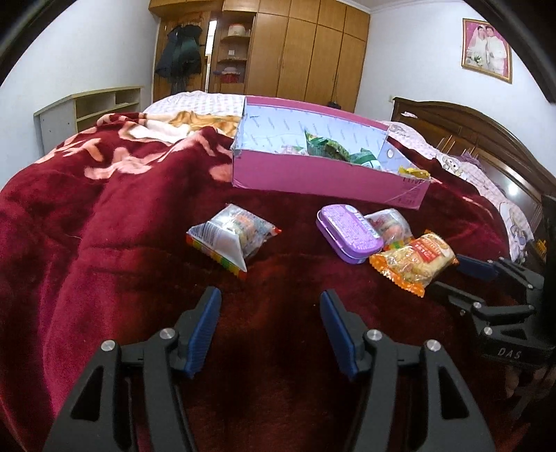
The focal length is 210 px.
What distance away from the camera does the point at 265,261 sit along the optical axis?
0.144 m

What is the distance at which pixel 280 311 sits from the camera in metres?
0.117

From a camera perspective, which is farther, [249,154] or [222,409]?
[249,154]

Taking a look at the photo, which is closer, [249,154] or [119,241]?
[119,241]

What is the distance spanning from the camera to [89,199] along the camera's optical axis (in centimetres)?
19.4

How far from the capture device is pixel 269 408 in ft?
0.241

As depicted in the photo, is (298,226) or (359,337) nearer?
(359,337)

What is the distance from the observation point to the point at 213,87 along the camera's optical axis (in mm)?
2478

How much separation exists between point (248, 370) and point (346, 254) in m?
0.111

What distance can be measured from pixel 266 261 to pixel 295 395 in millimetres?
88

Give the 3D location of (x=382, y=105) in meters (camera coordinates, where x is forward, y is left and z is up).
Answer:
(2.040, -1.450, 1.679)

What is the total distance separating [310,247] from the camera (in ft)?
0.539

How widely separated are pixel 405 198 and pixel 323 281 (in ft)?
0.680

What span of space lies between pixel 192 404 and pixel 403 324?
13.2 cm

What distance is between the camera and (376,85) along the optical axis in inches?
80.55

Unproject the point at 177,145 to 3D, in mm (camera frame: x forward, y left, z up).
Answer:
(259, 127, 128)

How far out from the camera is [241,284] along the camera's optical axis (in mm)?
128

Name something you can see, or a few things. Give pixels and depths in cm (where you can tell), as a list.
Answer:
- clear triangular packet (231, 235)
- pink box (323, 183): 23.1 cm
